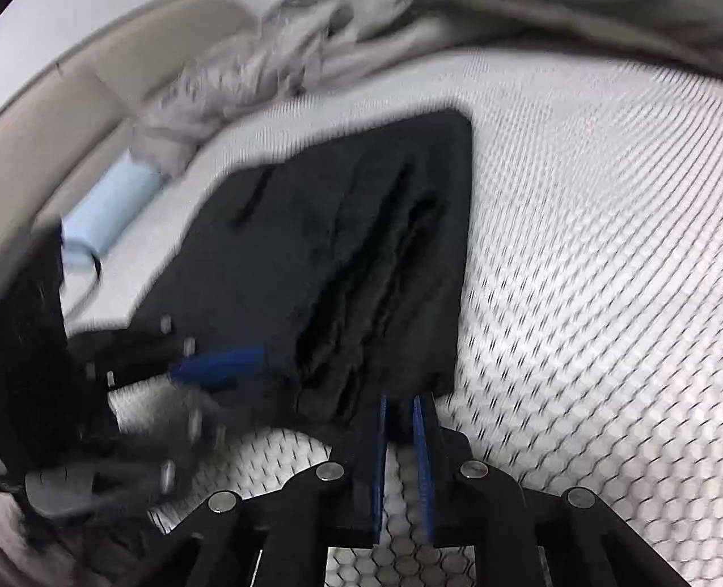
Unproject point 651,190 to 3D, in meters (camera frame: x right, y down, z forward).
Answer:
(0.185, -0.072, 0.162)

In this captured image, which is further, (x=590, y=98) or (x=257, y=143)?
(x=257, y=143)

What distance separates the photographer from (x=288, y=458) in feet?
0.525

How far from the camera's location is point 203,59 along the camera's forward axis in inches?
31.99

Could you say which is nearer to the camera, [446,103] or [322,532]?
[322,532]

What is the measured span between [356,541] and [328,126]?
501mm

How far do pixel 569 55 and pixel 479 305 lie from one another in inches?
17.26

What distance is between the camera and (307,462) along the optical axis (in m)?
0.154

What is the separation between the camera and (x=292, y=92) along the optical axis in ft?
2.101

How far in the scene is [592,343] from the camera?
0.134 m

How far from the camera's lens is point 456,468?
0.078 meters

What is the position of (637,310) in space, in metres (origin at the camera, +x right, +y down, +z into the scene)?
(0.132, 0.006, 0.130)

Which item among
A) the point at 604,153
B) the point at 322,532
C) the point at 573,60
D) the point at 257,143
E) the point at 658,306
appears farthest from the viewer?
the point at 257,143

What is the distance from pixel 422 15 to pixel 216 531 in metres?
0.685

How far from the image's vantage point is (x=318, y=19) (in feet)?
1.709

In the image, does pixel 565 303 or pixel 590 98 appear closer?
pixel 565 303

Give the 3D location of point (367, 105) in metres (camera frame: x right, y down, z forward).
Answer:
(0.004, -0.274, 0.457)

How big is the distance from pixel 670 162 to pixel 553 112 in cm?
12.5

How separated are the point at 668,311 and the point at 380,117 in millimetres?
380

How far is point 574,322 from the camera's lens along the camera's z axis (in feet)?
0.472

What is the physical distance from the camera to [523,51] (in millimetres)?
394

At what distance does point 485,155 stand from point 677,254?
0.549 ft

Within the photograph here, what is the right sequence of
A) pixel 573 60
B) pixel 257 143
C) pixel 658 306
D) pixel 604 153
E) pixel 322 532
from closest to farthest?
1. pixel 322 532
2. pixel 658 306
3. pixel 604 153
4. pixel 573 60
5. pixel 257 143
